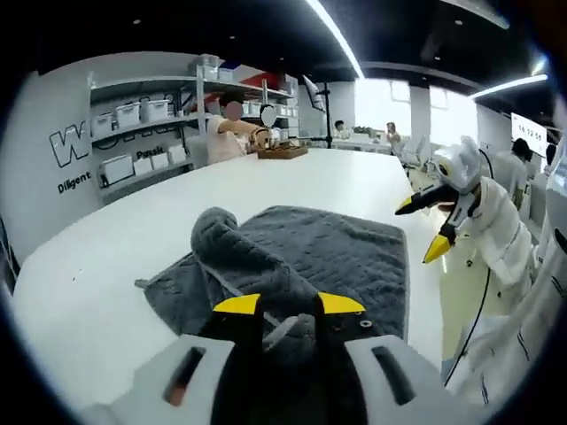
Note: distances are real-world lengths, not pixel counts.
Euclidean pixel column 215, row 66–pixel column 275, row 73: 2.653 metres
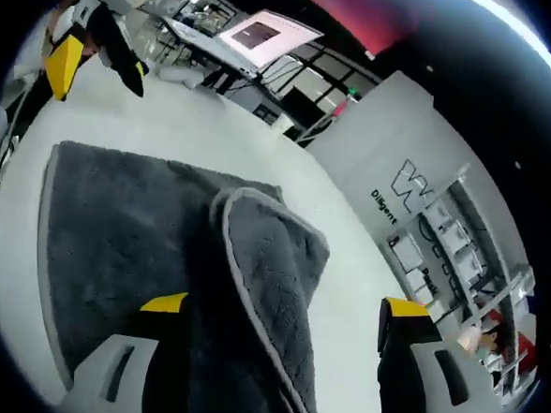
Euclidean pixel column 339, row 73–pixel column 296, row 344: 4.391 metres
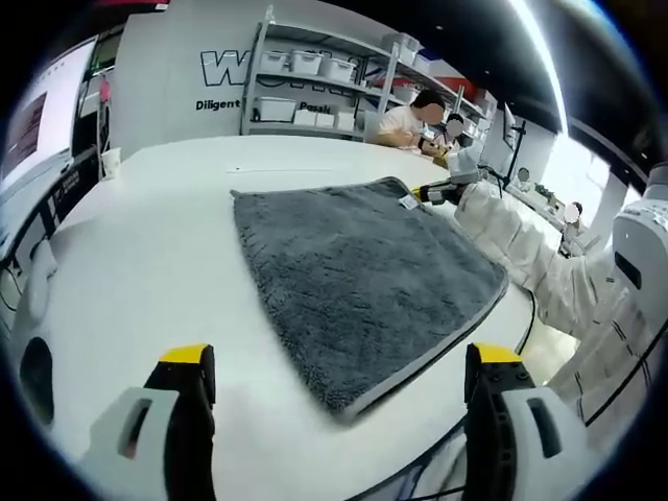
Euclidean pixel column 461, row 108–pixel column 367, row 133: 3.499 metres
